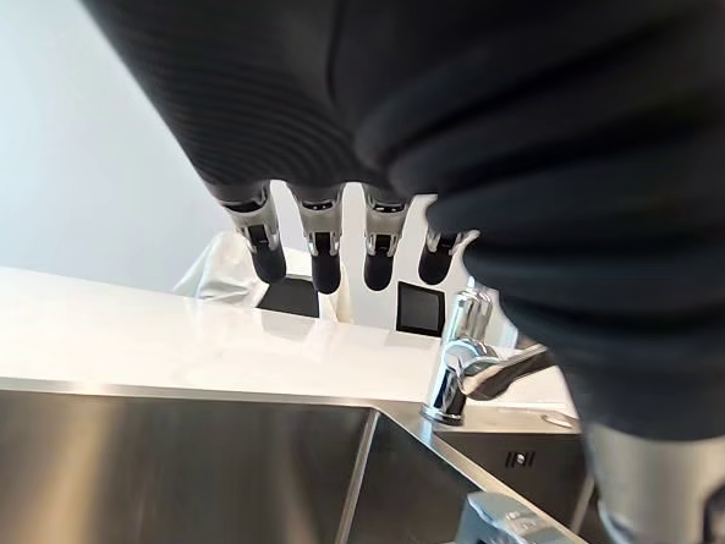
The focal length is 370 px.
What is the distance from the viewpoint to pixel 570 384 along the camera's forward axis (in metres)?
0.071

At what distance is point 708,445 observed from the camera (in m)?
0.062

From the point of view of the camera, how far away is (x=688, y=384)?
2.26 inches

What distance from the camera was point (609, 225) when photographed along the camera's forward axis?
2.09 inches

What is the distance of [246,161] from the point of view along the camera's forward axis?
0.285 feet

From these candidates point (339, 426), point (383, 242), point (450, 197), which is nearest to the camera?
point (450, 197)

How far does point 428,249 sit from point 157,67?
13.1cm

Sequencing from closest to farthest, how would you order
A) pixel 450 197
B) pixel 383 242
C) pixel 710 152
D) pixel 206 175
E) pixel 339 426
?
pixel 710 152, pixel 450 197, pixel 206 175, pixel 383 242, pixel 339 426

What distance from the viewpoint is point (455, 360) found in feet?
1.329

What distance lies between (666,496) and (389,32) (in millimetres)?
94

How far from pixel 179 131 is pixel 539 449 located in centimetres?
50.5

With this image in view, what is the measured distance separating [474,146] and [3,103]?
1.570 metres

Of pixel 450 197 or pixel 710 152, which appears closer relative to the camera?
pixel 710 152

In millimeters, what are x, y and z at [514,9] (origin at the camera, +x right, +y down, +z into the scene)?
(19, -32, 46)

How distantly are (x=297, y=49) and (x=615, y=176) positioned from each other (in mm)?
50

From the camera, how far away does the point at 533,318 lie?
0.069 m

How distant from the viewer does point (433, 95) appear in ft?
0.186

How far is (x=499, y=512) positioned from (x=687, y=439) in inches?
7.59

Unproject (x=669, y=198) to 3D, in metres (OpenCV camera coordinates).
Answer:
(0.041, -0.010, 0.049)

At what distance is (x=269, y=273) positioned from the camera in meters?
0.179

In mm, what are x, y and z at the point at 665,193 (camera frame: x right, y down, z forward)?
(40, -10, 49)

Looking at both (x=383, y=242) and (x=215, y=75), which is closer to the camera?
(x=215, y=75)

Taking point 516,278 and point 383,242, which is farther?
point 383,242
